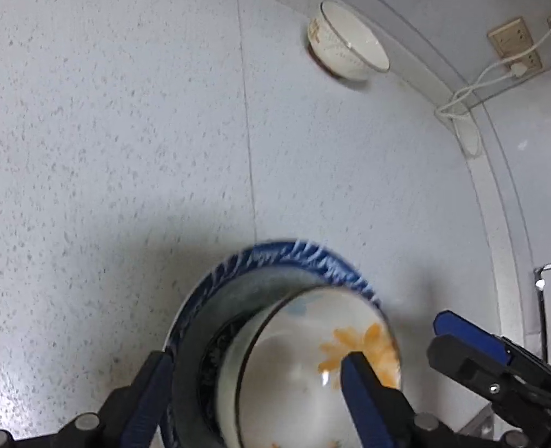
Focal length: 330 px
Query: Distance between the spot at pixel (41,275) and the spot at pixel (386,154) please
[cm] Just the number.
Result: 38.0
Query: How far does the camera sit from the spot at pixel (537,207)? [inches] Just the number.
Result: 19.3
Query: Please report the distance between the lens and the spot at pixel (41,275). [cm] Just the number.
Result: 14.2
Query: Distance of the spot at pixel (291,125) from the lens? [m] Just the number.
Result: 0.300
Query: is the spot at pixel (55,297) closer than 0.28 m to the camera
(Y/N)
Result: Y
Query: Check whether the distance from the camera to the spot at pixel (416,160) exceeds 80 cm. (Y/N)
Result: N
